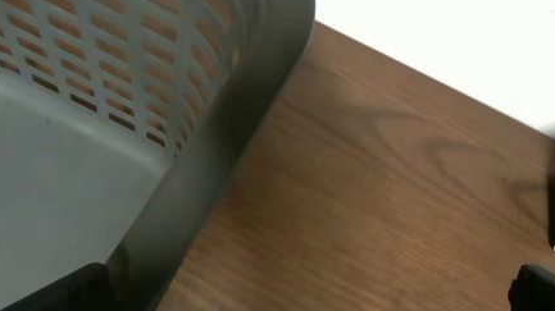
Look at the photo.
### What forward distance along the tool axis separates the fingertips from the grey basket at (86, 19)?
192 millimeters forward.

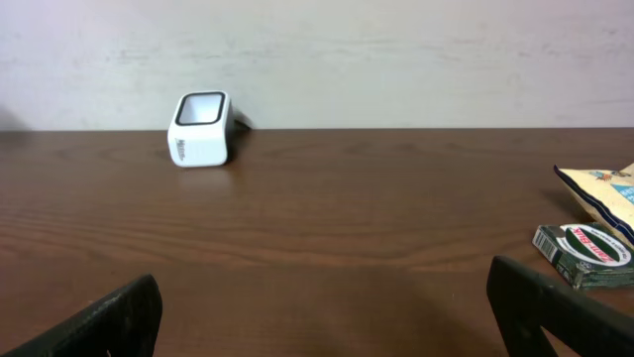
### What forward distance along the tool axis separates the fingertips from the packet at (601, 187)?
230 millimeters forward.

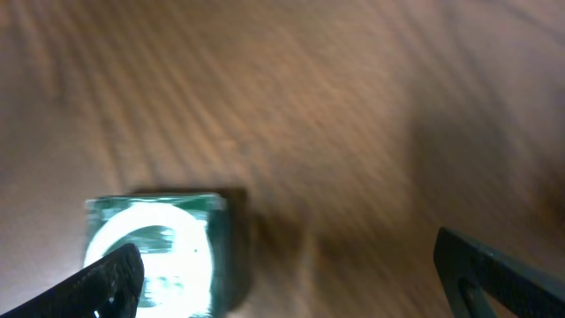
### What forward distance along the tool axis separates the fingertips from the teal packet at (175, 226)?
36 millimeters forward.

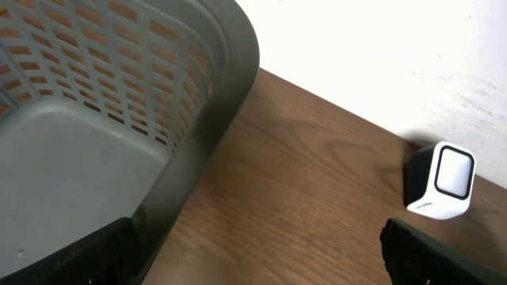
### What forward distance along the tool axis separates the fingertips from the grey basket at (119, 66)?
183 millimeters forward.

